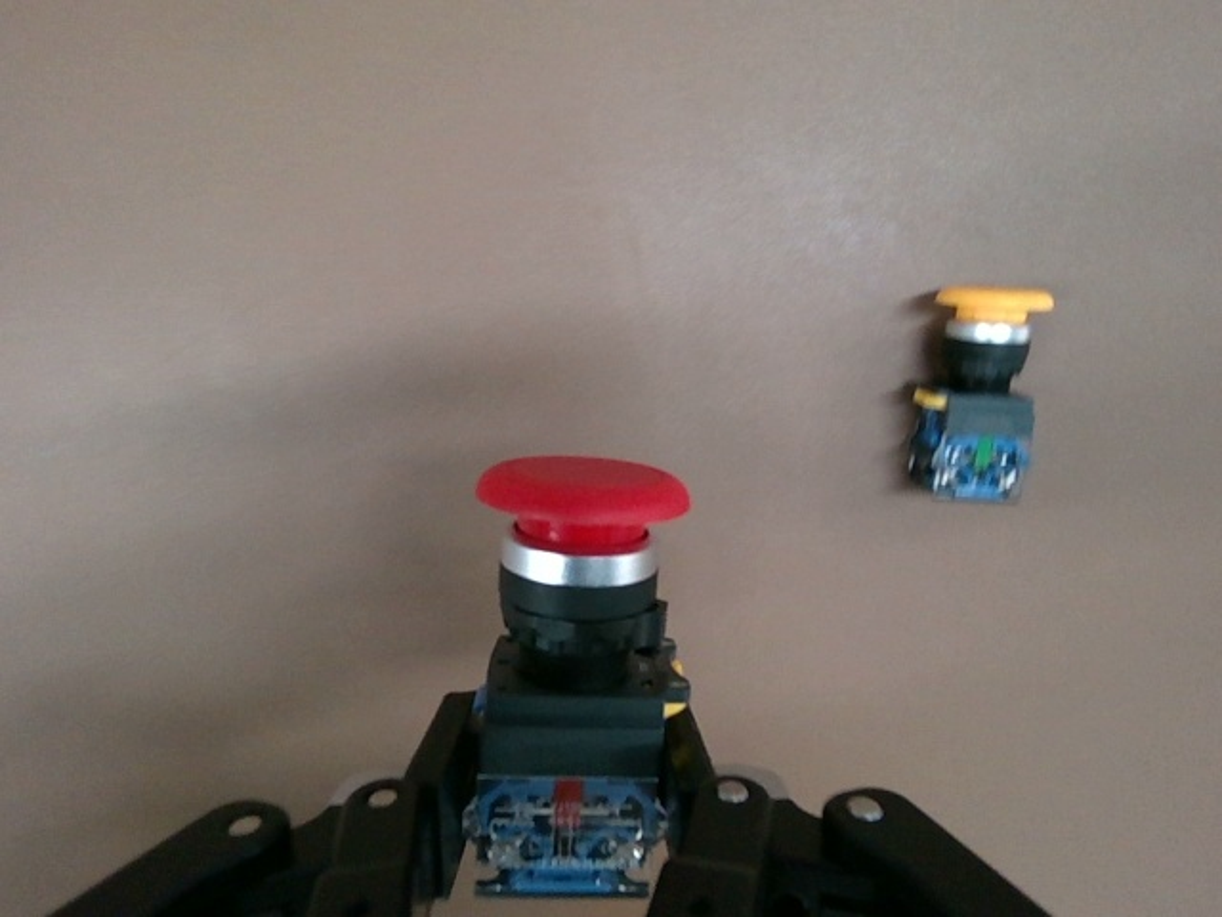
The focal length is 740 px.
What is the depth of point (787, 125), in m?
0.269
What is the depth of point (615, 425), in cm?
29.4
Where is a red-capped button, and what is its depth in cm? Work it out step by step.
Position in the image: (579, 505)
Endpoints: (489, 505), (688, 505)
Span in the image = 688 - 489 = 199 px
Real span ≈ 3.6 cm
Distance = focal length · real span / span in the image = 740 · 3.6 / 199 = 13.4 cm
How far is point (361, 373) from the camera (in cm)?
29.1
